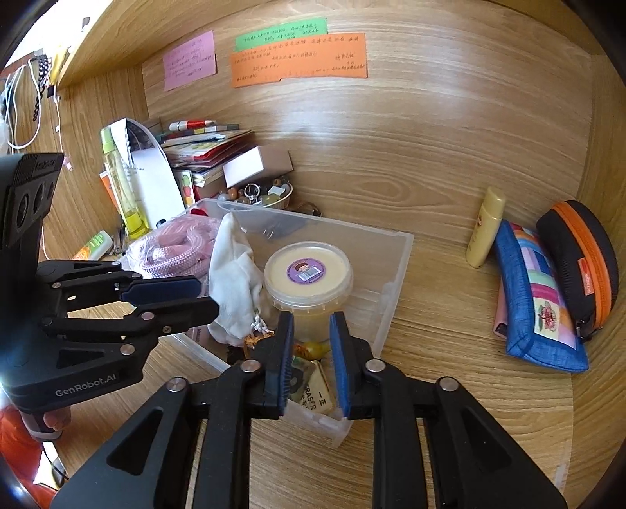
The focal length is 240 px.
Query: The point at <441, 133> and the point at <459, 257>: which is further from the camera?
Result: The point at <459, 257>
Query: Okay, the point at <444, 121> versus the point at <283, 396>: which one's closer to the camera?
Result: The point at <283, 396>
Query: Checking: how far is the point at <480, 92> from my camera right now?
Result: 17.5 cm
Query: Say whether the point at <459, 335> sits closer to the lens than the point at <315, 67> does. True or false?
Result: True
